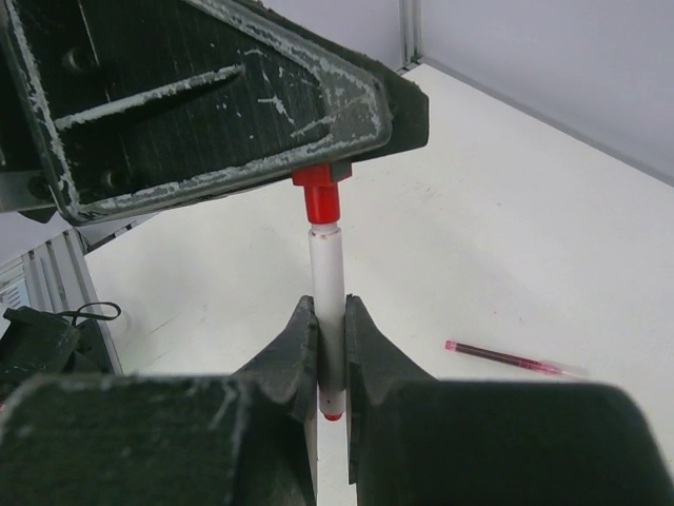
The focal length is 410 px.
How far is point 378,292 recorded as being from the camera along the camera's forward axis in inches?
20.02

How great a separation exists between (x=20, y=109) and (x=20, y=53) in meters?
0.016

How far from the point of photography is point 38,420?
0.032 m

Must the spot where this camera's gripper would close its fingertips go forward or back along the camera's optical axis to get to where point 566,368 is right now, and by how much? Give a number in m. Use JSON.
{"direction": "forward", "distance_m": 0.268}

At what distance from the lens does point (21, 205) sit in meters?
0.101

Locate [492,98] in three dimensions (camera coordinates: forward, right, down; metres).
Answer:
(0.699, 0.264, -0.270)

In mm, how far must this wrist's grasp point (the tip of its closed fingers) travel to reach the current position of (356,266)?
388

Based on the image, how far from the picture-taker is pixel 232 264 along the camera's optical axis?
576mm

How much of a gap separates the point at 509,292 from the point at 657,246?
18.8 cm

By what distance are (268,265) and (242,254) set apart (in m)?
0.046

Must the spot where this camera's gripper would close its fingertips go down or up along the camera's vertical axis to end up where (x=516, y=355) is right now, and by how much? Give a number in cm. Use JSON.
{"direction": "down", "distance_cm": 8.8}

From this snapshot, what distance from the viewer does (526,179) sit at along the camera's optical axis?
1.895 feet

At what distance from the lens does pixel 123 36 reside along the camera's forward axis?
0.322 feet

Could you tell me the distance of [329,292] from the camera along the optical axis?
4.58 inches

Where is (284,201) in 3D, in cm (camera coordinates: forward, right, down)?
(63.2, -8.3, -8.3)

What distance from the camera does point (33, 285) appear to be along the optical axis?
0.618 meters

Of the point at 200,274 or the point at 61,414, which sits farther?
the point at 200,274

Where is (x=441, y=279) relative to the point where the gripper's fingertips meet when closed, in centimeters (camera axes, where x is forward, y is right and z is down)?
(35.4, 12.8, 1.2)

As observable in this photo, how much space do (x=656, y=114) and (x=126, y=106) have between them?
64.7cm

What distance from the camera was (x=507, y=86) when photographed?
698 mm

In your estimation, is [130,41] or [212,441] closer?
[212,441]

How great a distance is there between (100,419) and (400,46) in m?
0.928

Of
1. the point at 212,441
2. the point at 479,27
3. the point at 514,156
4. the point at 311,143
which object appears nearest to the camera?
the point at 212,441

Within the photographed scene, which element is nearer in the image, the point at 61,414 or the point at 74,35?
the point at 61,414

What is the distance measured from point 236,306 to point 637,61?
0.595m

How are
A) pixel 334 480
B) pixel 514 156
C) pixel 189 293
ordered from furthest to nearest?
1. pixel 514 156
2. pixel 189 293
3. pixel 334 480

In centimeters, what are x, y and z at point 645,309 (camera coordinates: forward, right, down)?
(43.9, 33.2, 5.8)
